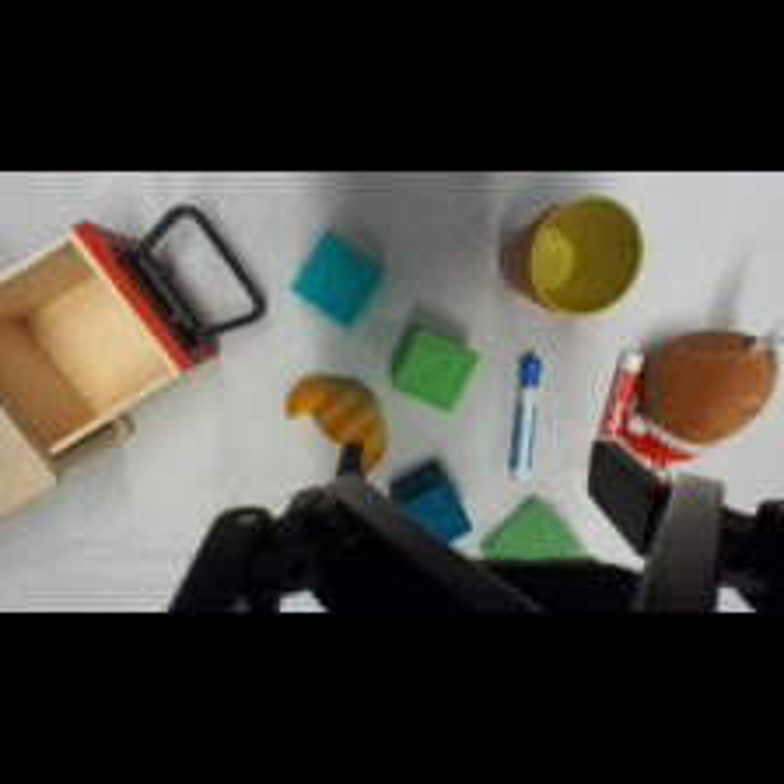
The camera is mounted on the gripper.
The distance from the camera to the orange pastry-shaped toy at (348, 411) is 38.9 centimetres.
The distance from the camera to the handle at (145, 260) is 32.9 centimetres.
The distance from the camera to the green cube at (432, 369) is 36.4 centimetres.
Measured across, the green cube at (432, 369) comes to 6.1 centimetres.
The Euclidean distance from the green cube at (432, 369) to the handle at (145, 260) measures 24.3 centimetres.
